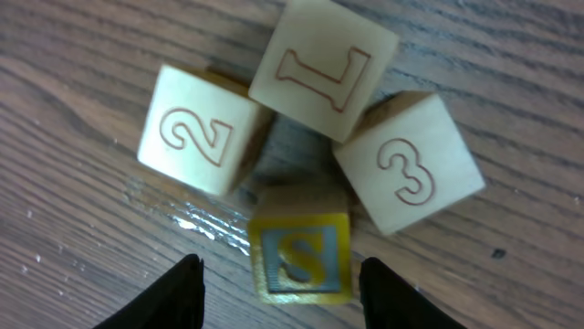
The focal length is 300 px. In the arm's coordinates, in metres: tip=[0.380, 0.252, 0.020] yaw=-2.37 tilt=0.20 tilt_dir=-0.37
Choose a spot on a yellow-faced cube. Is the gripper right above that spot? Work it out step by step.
Yellow-faced cube: pixel (298, 224)
Going straight down, the gripper lands at: (288, 272)
Offset right in the picture ≈ 0.003 m
Offset up in the picture ≈ 0.018 m
Picture right, in the arm's axes = (cos(yaw), sin(yaw)) = (cos(-2.37), sin(-2.37)) = (-0.717, -0.697)
Picture up, in the arm's axes = (-sin(yaw), cos(yaw)) = (0.697, -0.717)
Move = offset right × picture right + offset up × picture up = 0.003 × (-0.717, -0.697) + 0.018 × (0.697, -0.717) = (0.010, -0.015) m
Goal = tip + move = (0.380, 0.252) + (0.010, -0.015) = (0.390, 0.237) m
Length of the move = √(0.010² + (-0.015)²) = 0.018 m
Lined up (within 0.02 m)? 0.018 < 0.02, so yes
